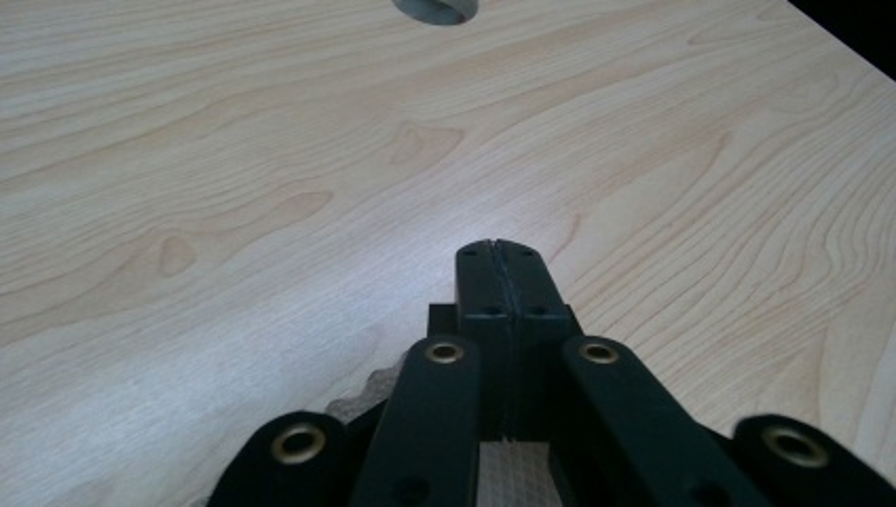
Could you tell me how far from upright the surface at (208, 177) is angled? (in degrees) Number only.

90

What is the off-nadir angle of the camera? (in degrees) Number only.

31

